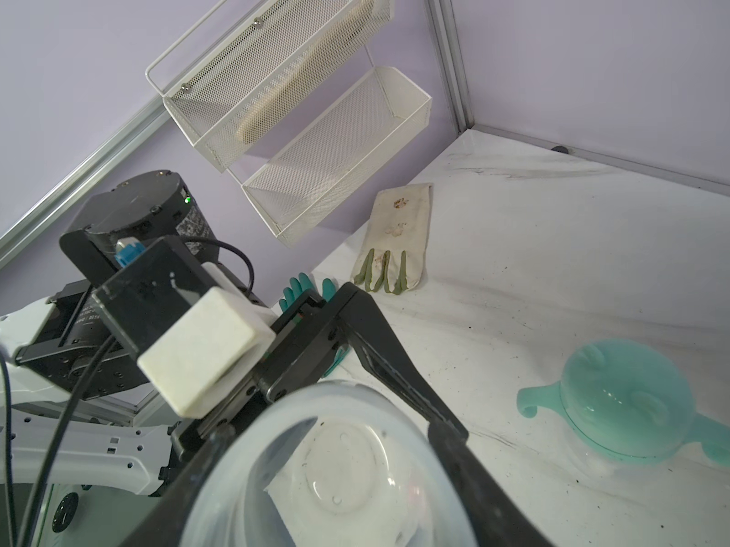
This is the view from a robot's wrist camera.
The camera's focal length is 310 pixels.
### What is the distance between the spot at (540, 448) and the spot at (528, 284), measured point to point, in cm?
about 20 cm

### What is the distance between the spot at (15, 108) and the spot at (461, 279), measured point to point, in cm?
about 67 cm

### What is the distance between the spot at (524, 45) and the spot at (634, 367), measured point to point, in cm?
about 52 cm

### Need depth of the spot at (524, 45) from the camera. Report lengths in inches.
about 21 in

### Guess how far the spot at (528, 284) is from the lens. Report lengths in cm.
about 47 cm

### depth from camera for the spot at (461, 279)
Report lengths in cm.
about 51 cm

